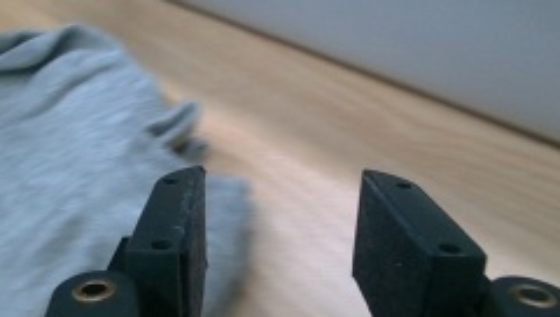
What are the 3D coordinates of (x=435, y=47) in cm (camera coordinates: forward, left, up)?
(16.8, -4.9, 3.5)

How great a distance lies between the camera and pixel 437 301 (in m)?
0.073

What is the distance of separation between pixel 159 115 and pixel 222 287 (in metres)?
0.071

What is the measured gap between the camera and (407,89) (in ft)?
0.631

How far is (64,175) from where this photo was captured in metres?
0.164

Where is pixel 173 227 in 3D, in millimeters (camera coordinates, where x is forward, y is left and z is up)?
(76, 16, -11)

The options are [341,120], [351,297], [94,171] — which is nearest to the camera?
[351,297]

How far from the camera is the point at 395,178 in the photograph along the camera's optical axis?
0.096 metres

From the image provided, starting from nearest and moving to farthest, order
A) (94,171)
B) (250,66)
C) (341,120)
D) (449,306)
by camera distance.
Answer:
(449,306) → (94,171) → (341,120) → (250,66)

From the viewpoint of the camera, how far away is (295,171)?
0.564 feet

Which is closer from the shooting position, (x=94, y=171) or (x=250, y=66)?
(x=94, y=171)

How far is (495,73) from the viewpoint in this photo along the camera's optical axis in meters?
0.161

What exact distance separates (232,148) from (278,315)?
67 mm

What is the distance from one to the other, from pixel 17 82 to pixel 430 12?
159mm

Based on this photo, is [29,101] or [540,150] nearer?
[540,150]

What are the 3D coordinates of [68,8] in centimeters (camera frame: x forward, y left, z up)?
(26.4, 11.2, 7.9)

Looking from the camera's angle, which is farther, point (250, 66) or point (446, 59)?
point (250, 66)

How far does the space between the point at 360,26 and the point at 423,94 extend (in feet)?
0.110

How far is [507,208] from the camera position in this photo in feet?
0.504

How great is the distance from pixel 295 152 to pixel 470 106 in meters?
0.060

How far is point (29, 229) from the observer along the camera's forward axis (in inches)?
5.96

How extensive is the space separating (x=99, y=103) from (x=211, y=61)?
0.053 meters

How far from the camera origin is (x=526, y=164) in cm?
16.4
